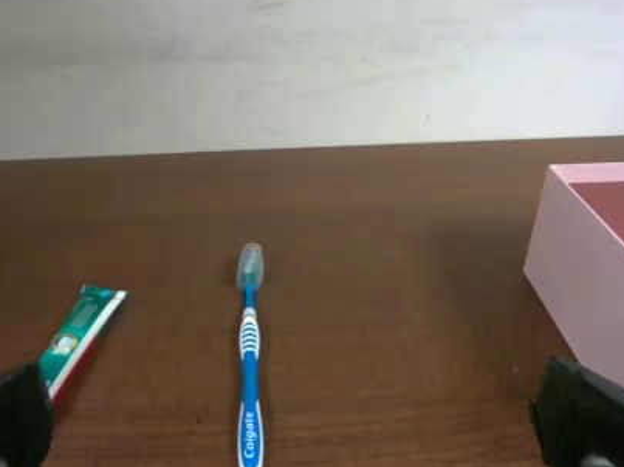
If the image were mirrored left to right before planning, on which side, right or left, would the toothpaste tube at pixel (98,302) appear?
right
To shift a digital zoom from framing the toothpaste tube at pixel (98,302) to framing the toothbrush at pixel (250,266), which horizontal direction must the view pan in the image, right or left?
right
